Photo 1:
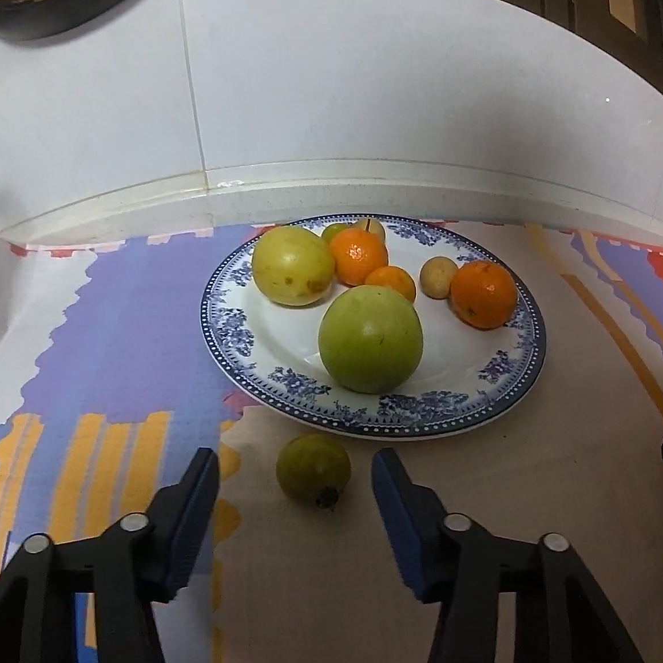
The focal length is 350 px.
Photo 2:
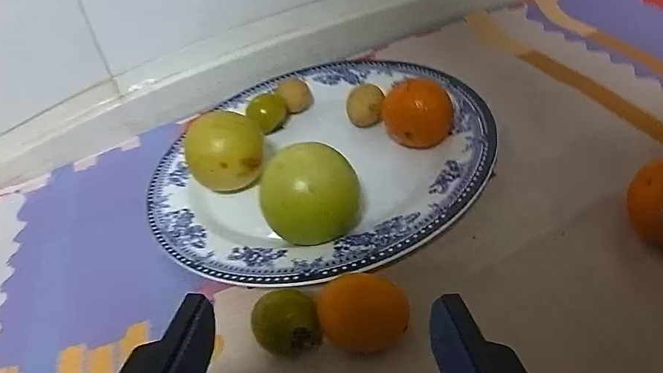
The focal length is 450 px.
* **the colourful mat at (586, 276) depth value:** 173 mm
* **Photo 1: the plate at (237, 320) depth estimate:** 201 mm
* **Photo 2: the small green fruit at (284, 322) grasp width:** 28 mm
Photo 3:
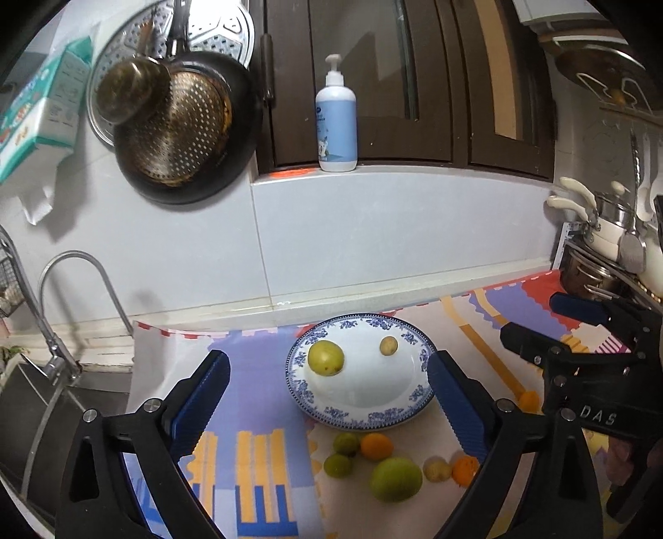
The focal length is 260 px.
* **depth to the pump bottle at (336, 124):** 309 mm
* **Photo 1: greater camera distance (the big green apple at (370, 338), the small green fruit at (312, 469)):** The big green apple
